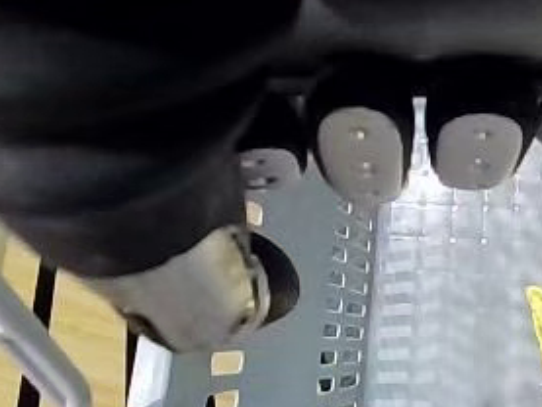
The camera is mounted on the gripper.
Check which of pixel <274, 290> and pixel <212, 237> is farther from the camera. Pixel <274, 290>
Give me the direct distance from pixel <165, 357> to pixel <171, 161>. 14 cm
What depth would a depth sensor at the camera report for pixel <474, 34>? 8 cm
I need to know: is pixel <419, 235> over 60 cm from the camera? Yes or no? No
